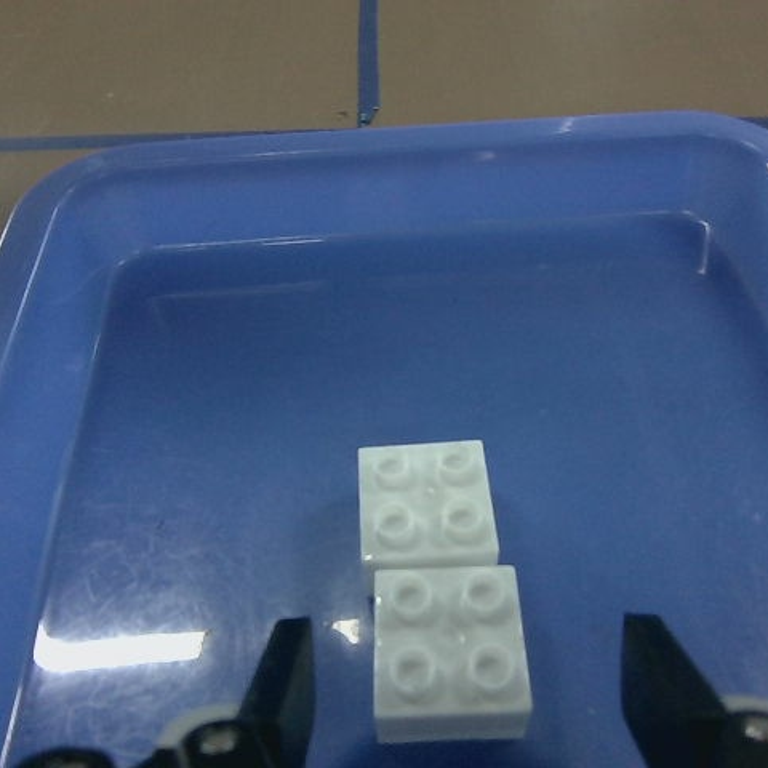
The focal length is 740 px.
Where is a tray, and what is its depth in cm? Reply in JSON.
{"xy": [640, 303], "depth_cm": 25.1}
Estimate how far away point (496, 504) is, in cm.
20.2
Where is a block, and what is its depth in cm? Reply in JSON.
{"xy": [448, 663], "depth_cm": 15.7}
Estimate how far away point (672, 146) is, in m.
0.267
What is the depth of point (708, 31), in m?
0.384
